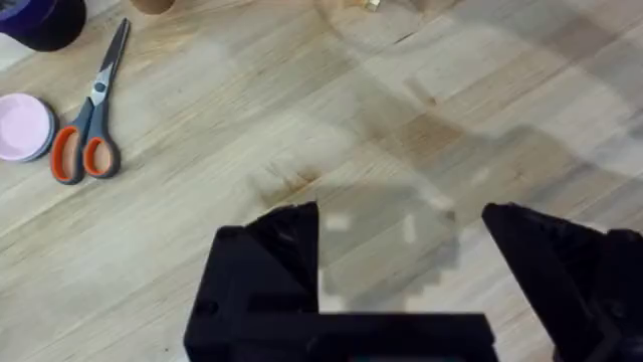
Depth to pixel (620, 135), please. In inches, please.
Estimated at 16.7 inches.
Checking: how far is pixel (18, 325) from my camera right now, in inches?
About 16.5 inches from the camera.
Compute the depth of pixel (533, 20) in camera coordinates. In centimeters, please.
Looks like 44.0 centimeters.
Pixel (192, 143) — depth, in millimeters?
436 millimeters from the camera.
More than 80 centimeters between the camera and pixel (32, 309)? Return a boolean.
False
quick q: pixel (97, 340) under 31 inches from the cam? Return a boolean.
True
